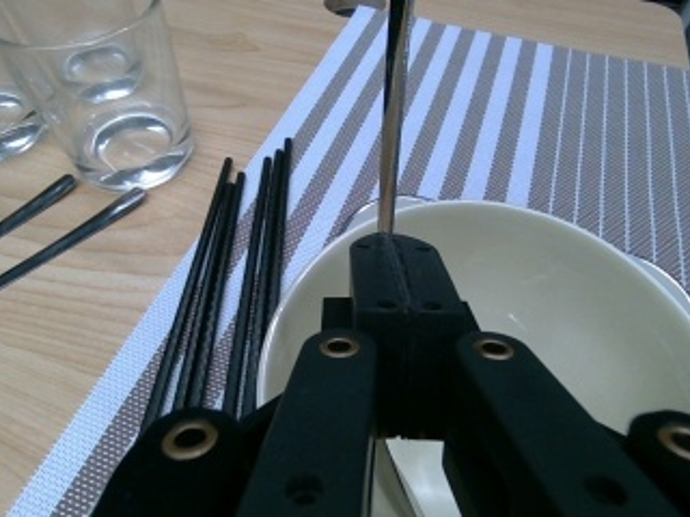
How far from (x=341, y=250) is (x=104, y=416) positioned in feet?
0.396

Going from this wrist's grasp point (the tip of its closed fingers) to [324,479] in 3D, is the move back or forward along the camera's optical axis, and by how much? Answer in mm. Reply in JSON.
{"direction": "back", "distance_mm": 62}

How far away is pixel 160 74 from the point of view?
0.705 ft

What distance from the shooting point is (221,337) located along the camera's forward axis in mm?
201

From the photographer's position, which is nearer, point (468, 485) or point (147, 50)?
point (468, 485)

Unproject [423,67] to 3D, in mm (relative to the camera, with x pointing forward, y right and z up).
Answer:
(319, 54, 131)

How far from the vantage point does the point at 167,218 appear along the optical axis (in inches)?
9.45

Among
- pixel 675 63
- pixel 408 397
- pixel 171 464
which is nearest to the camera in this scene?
pixel 171 464

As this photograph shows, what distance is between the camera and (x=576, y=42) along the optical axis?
343 mm

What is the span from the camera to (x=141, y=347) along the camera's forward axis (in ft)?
0.651

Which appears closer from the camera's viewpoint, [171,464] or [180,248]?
[171,464]

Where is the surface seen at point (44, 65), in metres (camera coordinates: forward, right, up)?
(0.185, -0.119, 0.076)

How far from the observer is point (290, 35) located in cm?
34.3

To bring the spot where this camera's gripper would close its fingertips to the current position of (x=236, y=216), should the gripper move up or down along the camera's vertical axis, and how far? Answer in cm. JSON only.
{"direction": "up", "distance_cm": 2.8}

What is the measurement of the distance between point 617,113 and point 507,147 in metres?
0.085

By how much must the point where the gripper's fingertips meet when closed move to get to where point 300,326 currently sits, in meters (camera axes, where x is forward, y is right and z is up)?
(0.021, -0.023, -0.013)

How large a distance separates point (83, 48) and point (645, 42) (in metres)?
0.373

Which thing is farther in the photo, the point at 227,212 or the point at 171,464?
the point at 227,212

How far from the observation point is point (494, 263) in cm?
16.4

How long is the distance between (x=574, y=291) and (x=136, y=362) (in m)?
0.170

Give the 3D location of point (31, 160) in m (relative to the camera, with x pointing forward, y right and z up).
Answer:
(0.264, -0.177, 0.055)

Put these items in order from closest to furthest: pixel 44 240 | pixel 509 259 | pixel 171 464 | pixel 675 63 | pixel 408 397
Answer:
pixel 171 464 < pixel 408 397 < pixel 509 259 < pixel 44 240 < pixel 675 63

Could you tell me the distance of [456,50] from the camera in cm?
33.3

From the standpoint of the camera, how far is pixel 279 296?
0.686 ft

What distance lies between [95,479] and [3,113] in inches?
7.87

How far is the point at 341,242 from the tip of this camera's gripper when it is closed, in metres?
0.028

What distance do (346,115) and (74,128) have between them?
0.148 meters
